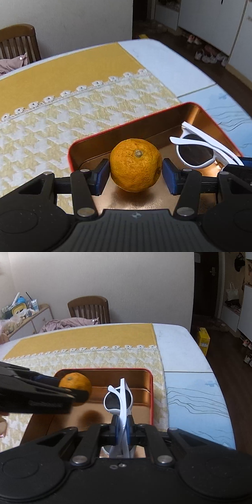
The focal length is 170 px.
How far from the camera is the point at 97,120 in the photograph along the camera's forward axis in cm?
28.6

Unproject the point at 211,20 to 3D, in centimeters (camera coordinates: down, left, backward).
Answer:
(-128.6, -102.7, -158.2)

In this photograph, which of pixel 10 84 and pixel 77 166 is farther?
pixel 10 84

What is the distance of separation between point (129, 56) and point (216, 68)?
69.21 inches

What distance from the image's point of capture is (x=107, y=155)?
0.760 ft

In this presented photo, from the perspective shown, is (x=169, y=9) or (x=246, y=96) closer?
(x=246, y=96)

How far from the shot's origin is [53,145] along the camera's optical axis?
0.833 ft

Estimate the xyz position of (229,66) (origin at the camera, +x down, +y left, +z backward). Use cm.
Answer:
(-71.7, -122.6, -167.5)

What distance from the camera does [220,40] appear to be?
5.301ft

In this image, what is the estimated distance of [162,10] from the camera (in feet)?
7.488

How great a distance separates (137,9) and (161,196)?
3.053 metres

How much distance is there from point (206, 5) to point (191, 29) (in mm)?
470

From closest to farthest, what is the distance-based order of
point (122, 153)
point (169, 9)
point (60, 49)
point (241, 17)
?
point (122, 153), point (60, 49), point (241, 17), point (169, 9)

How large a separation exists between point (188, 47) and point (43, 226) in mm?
2439

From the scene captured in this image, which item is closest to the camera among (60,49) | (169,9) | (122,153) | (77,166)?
(122,153)

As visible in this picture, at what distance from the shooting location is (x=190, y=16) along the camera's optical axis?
185.1 cm

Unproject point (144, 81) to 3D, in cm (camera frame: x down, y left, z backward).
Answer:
(-9.4, -3.8, -35.1)

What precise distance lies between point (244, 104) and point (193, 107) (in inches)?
61.83

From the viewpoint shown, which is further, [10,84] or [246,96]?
[246,96]

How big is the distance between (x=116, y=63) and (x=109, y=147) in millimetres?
249

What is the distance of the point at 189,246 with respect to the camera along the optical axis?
42mm

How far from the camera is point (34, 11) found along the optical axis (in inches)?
29.26

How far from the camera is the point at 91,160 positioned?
22.5cm
